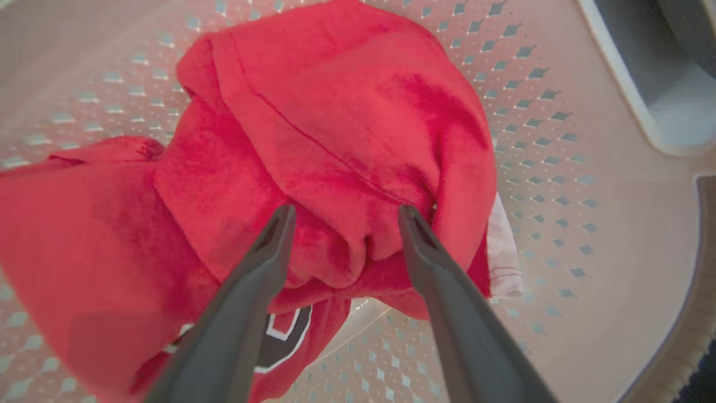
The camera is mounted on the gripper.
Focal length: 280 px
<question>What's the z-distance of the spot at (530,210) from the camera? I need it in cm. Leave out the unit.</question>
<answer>17.4</answer>
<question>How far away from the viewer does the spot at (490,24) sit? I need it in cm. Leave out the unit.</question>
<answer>13.4</answer>
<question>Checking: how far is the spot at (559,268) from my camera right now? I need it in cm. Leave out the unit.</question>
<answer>14.8</answer>
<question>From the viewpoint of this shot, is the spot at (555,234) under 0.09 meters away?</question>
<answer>no</answer>
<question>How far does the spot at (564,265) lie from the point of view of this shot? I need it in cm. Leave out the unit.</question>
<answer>14.6</answer>
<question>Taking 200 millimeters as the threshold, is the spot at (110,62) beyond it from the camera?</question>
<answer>no</answer>
